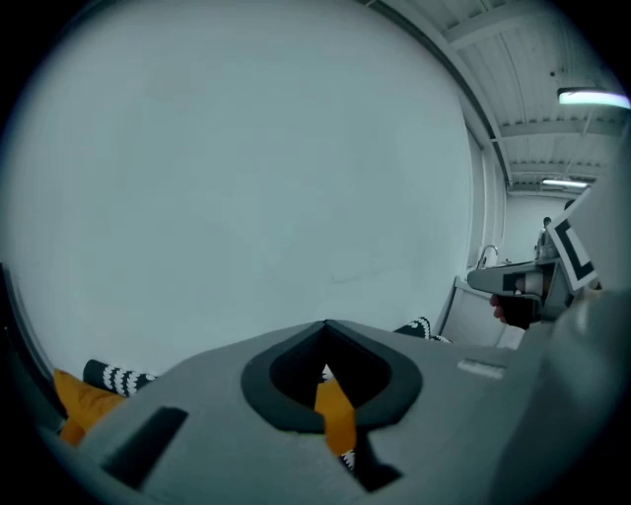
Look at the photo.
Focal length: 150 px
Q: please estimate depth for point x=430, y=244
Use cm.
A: 58.5 cm.
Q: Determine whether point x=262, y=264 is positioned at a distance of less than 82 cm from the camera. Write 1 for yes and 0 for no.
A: 1
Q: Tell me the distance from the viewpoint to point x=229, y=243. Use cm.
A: 30.1 cm.
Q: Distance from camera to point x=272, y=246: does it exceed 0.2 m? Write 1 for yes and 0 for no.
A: 1
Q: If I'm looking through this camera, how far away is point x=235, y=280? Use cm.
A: 31.7 cm.
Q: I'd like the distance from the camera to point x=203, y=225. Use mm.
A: 273 mm.
